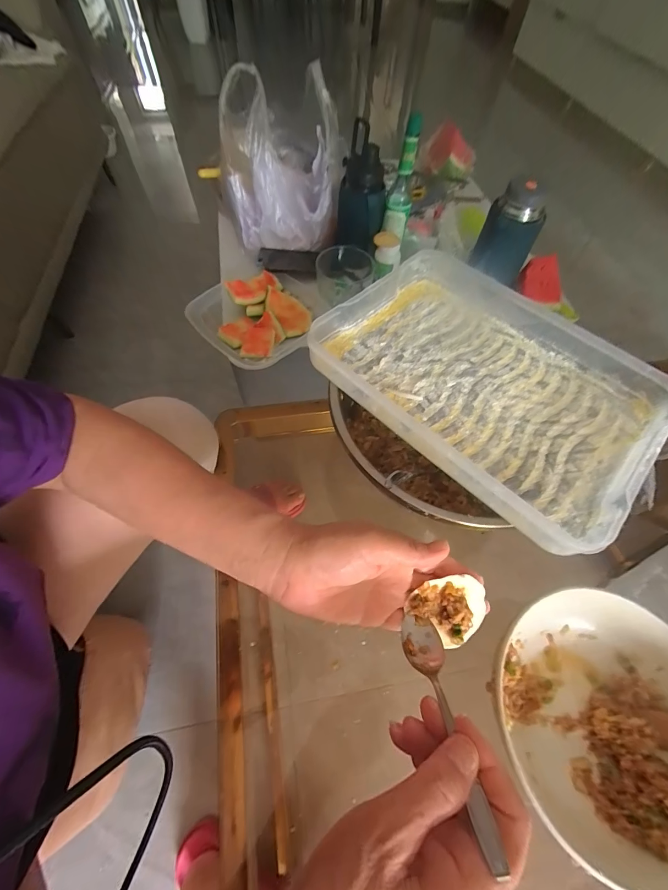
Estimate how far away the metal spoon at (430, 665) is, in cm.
20.5
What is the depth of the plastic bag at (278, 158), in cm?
62.1
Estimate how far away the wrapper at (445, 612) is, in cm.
26.2
